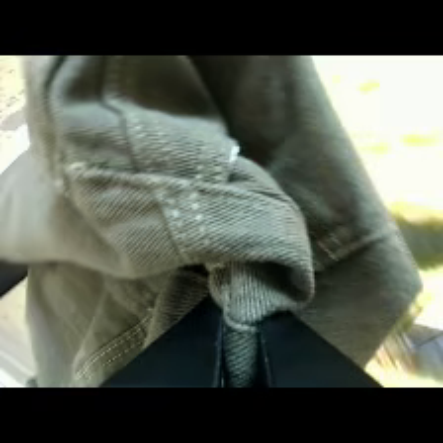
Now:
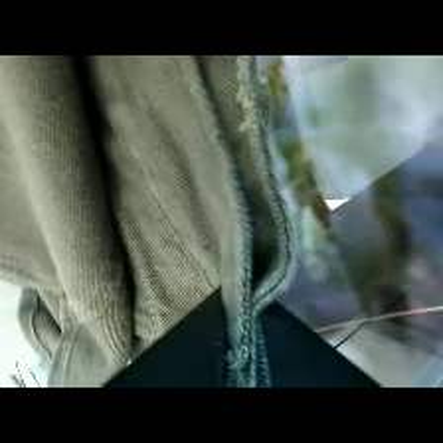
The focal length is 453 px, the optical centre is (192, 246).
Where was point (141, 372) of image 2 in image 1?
on the gripper
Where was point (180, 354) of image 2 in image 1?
on the gripper
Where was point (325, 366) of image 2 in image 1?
on the gripper
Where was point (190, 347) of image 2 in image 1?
on the gripper
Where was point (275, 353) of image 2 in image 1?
on the gripper
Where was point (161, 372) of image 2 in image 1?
on the gripper
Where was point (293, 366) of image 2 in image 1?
on the gripper
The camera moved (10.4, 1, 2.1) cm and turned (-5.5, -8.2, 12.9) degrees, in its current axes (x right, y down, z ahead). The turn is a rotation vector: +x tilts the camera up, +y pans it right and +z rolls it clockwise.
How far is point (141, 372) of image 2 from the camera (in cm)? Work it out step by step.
Match in image 1: it moves with the camera, so can't triangulate
Estimated depth ~ 10.3 cm
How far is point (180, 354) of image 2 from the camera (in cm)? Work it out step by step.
Match in image 1: it moves with the camera, so can't triangulate
Estimated depth ~ 11.2 cm
